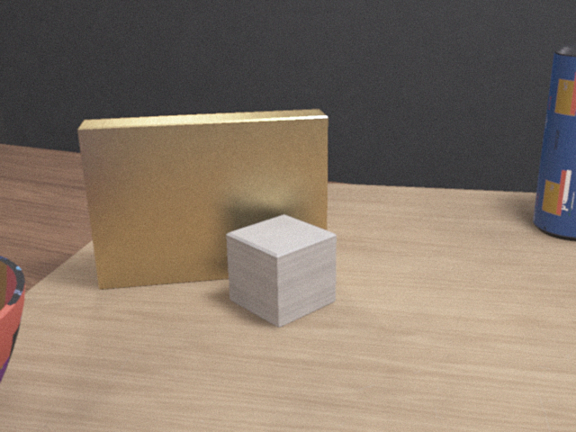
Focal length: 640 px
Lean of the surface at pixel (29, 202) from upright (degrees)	90
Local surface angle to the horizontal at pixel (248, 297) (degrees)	90
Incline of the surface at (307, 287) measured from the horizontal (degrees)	90
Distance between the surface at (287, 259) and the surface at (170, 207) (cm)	8.9
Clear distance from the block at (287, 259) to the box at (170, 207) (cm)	0.6
